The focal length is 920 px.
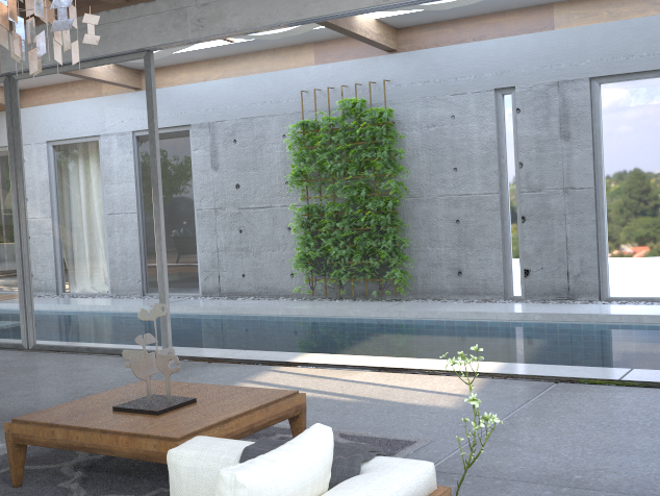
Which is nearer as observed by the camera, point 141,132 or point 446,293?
point 141,132

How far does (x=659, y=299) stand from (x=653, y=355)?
9.30 feet

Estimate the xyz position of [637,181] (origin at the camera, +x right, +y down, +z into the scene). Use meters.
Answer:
(3.35, -0.72, 10.18)

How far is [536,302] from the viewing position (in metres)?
10.7

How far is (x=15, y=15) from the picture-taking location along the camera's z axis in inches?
144

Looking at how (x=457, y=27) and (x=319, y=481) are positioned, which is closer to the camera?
(x=319, y=481)

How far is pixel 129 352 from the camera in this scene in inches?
186

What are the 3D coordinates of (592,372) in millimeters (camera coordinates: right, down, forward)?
(1867, 884, 6656)

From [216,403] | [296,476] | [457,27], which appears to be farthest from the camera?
[457,27]

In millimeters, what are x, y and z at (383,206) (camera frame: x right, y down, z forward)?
(669, -516, 11594)

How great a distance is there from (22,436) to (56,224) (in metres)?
4.68

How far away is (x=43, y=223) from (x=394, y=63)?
484 cm

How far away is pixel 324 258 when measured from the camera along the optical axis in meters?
11.9

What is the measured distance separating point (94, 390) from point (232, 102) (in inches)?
259

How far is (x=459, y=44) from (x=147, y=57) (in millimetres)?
4347

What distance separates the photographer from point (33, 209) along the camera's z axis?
8.98 metres

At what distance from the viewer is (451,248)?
1126 cm

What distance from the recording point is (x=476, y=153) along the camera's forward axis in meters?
11.0

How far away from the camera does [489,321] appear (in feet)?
32.3

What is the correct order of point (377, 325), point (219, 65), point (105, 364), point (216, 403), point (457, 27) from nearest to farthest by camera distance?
point (216, 403) → point (105, 364) → point (377, 325) → point (457, 27) → point (219, 65)

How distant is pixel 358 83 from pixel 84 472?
7.80 m

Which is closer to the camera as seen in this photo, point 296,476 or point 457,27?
point 296,476

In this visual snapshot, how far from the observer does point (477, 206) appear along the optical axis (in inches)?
435
